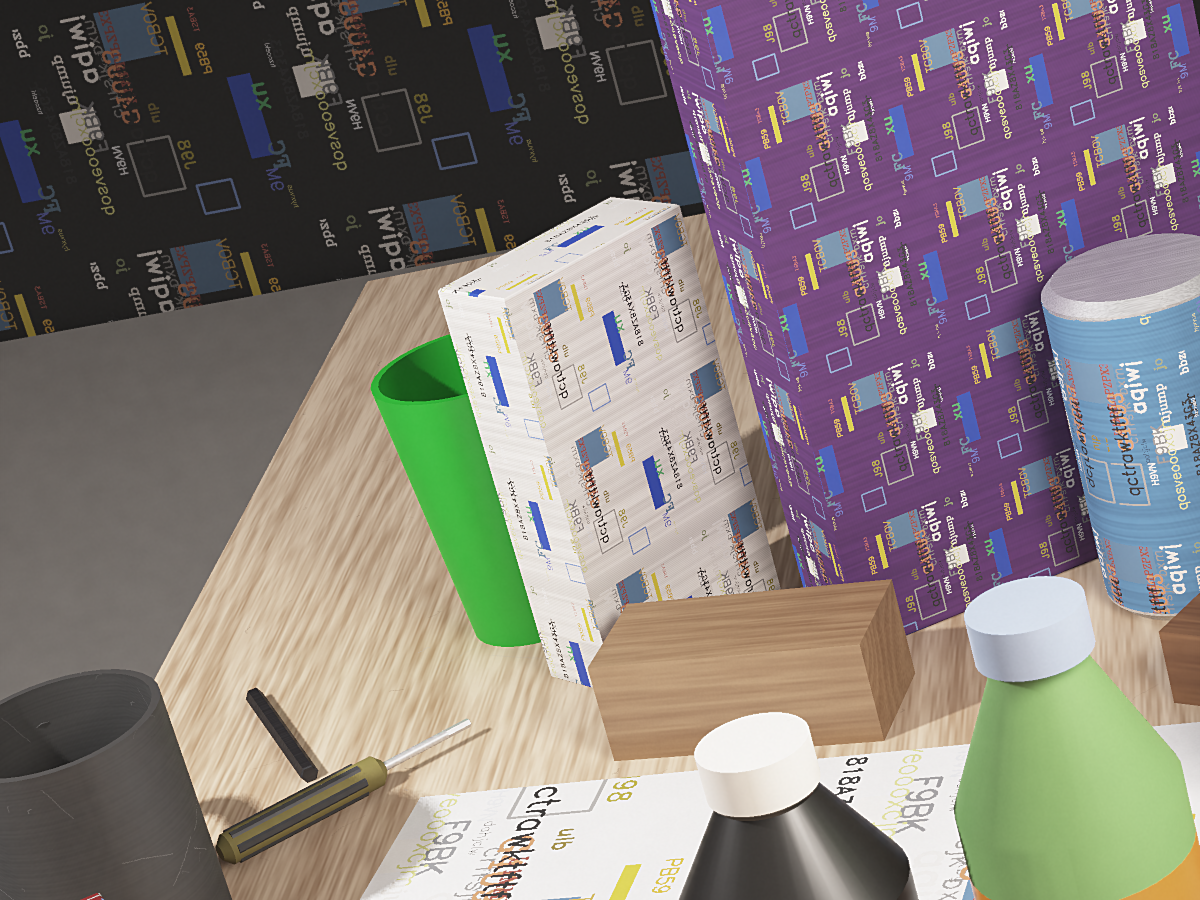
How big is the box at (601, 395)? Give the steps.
Physical size ~ 14.3 cm
Opposite edges: (552, 228), (662, 600)
Apparent size = sqrt((662 - 552)**2 + (600 - 228)**2) = 388 px
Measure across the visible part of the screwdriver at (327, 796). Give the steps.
Physical size ~ 10.6 cm
Opposite edges: (218, 854), (469, 721)
Apparent size = sqrt((469 - 218)**2 + (854 - 721)**2) = 284 px
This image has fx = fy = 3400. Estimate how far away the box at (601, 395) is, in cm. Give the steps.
Depth = focal length * physical size / apparent size = 3400 * 14.3 / 388 = 125.3 cm
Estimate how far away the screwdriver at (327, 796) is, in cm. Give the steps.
Depth = focal length * physical size / apparent size = 3400 * 10.6 / 284 = 126.9 cm
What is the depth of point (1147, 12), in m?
1.19
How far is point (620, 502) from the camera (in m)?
1.23
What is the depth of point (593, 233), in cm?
122.6
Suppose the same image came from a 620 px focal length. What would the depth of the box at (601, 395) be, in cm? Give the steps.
Depth = focal length * physical size / apparent size = 620 * 14.3 / 388 = 22.9 cm
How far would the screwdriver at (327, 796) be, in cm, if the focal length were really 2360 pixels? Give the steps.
Depth = focal length * physical size / apparent size = 2360 * 10.6 / 284 = 88.1 cm
